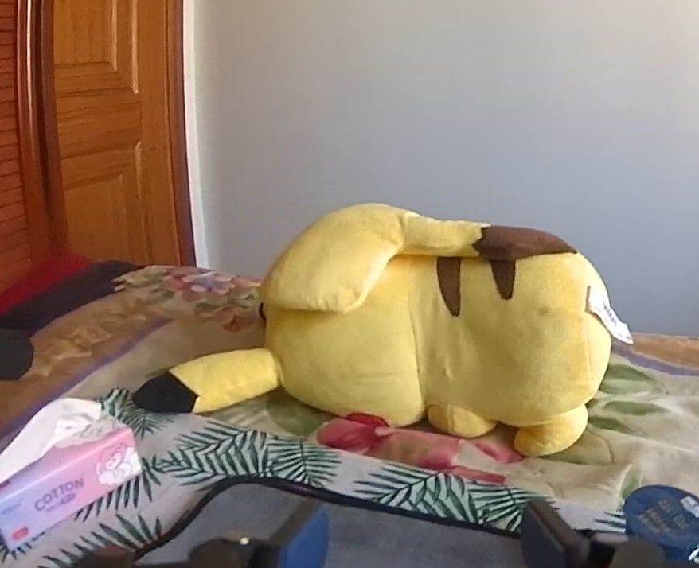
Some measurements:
Along the camera's viewing axis, pixel x=222, y=78 is 183 cm out.
The front-to-back separation from pixel x=612, y=375 back to pixel x=173, y=235 is 127 cm.
For pixel x=162, y=293 versus pixel x=310, y=113, the deeper object is pixel x=310, y=113.
The nearer to the camera, of pixel x=141, y=138 and pixel x=561, y=111, is pixel x=561, y=111.
distance from pixel x=612, y=375 to pixel x=173, y=235 is roughly 159 cm
